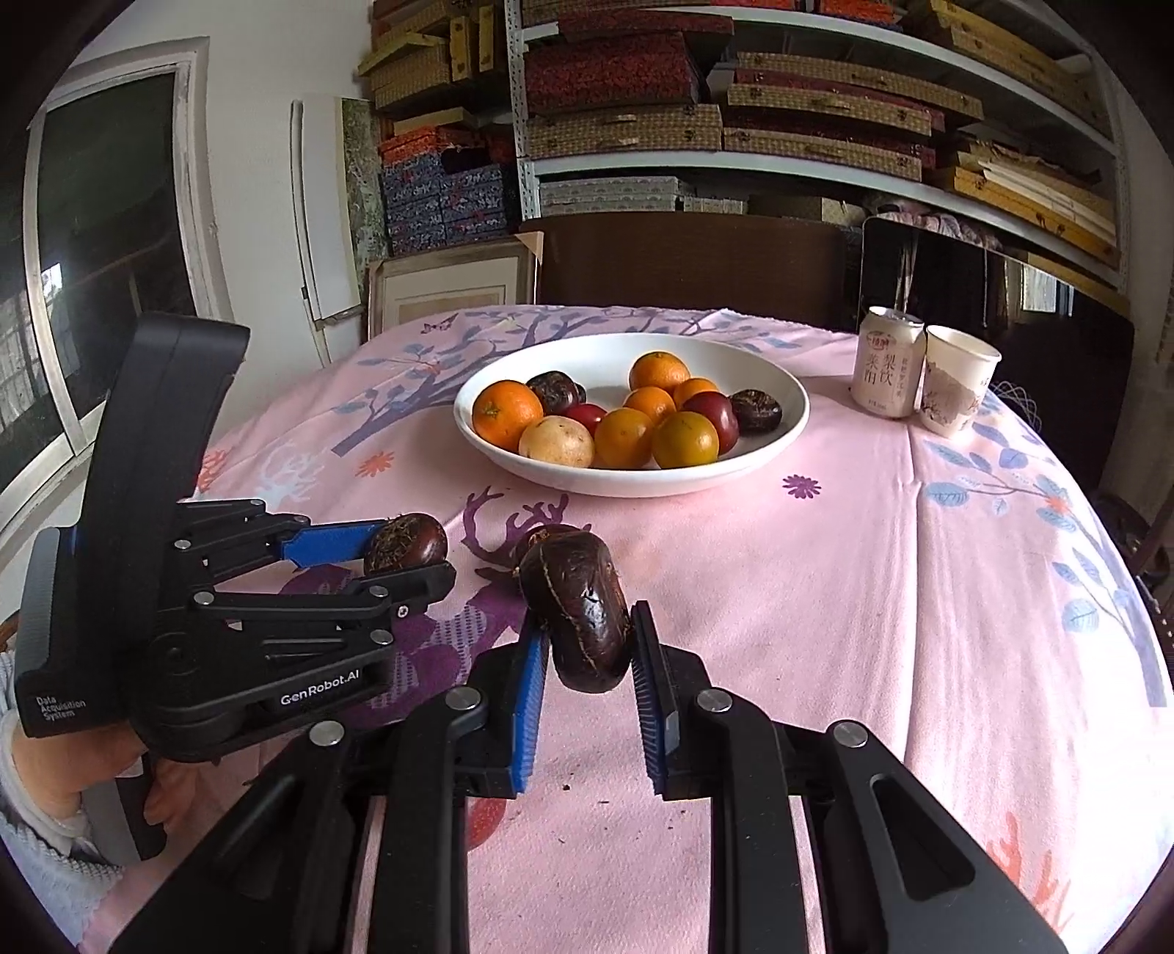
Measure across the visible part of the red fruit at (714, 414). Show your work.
Actual span ≈ 3.7 cm
Edge pixels: (697, 393), (736, 442)
Apparent span = √((736 − 697)² + (442 − 393)²) = 63 px
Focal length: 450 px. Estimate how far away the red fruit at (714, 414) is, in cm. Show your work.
Depth = focal length × actual span / apparent span = 450 × 3.7 / 63 = 26.4 cm
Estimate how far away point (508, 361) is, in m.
0.377
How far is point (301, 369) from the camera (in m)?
1.206
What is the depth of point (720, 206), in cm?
97.3
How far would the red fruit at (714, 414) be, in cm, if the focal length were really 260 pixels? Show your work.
Depth = focal length × actual span / apparent span = 260 × 3.7 / 63 = 15.3 cm
